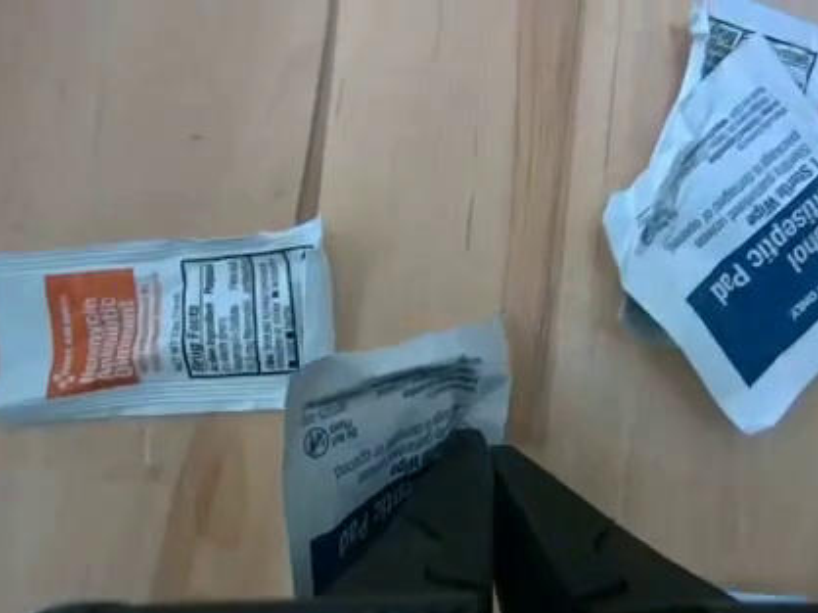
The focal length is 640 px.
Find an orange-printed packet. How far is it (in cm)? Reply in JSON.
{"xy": [157, 335], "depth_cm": 11.0}
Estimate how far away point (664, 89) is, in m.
0.113
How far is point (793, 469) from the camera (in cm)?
11.8
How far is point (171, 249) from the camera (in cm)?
11.0
